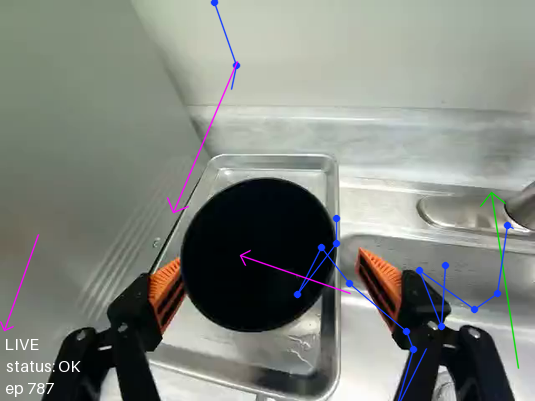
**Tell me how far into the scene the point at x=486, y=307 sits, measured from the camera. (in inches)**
14.2 inches

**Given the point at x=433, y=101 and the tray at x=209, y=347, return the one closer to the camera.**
The tray at x=209, y=347

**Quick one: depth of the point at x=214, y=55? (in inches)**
11.1 inches

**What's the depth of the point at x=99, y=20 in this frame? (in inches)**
6.6 inches

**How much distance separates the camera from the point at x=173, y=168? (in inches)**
11.1 inches

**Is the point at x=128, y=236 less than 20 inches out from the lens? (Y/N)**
Y

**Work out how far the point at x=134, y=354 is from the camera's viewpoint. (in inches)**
3.6 inches

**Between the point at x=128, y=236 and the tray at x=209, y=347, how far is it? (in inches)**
6.1 inches

